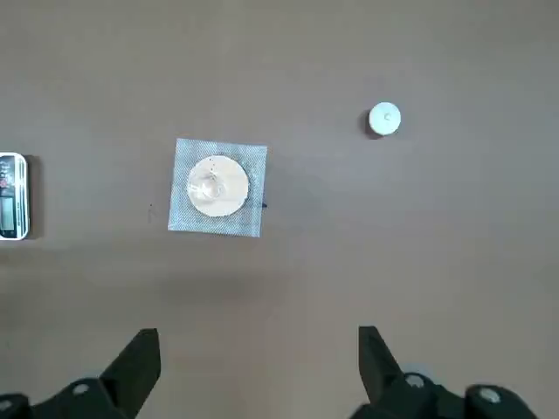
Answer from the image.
From the stand near (216, 187) to pixel (537, 186) it is 0.557 meters.
The stand near (216, 187) appears at a camera distance of 0.452 meters.
The distance between the lens and pixel (170, 94) is 0.586 meters.
